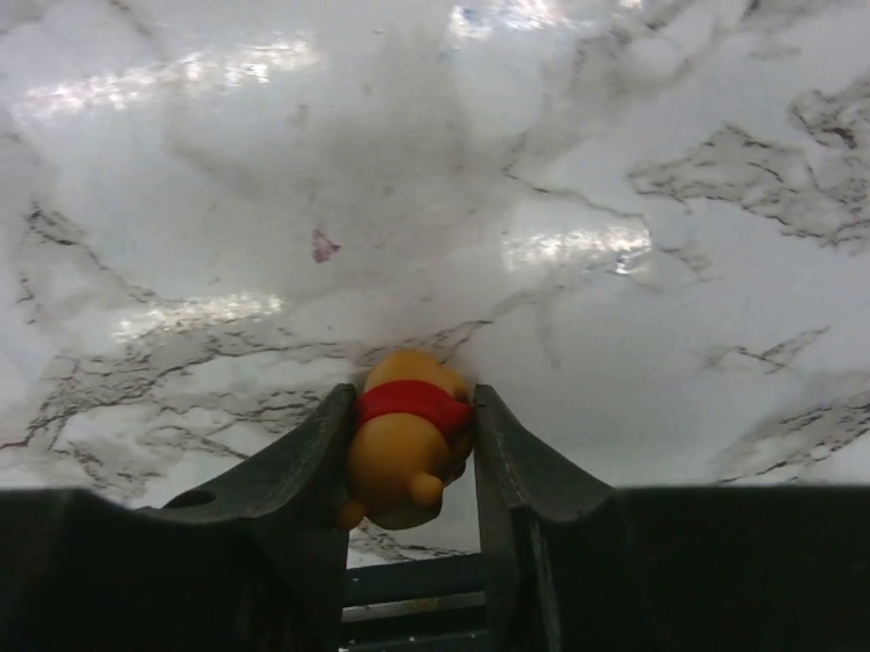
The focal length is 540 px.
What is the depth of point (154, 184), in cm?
13.1
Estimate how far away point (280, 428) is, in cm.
15.7
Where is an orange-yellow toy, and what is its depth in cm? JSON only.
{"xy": [412, 442], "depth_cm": 11.7}
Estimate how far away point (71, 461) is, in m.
0.160
